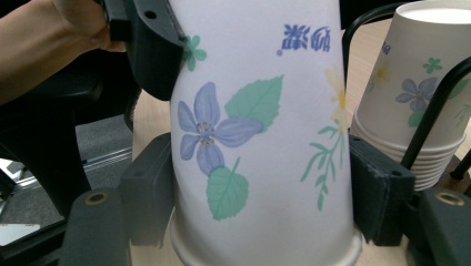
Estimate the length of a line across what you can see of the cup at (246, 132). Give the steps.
Physical size ≈ 5.1 cm
Endpoints: (172, 133), (347, 132)
Apparent size = √((347 - 172)² + (133 - 132)²) = 175 px
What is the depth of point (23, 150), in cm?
36.4
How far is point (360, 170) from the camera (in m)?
0.078
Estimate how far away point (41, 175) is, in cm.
40.5
